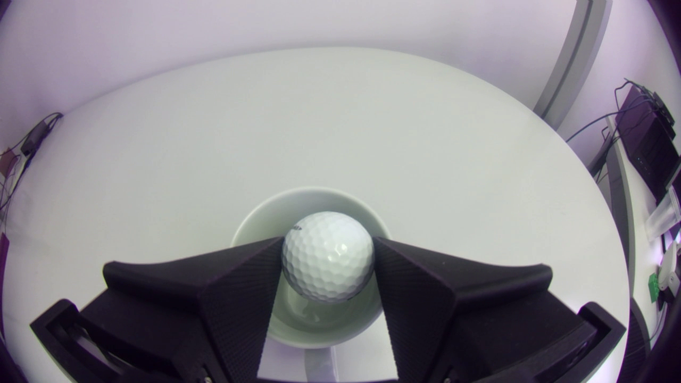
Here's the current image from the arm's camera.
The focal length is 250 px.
<question>How far does point [391, 296] lie from the point of view of this shot?</question>
<answer>Around 98 mm</answer>
<question>How far back from the lens is point [189, 246]?</question>
<answer>Around 212 mm</answer>
<question>What's the depth of point [227, 316] in this frame?</question>
<answer>Around 62 mm</answer>
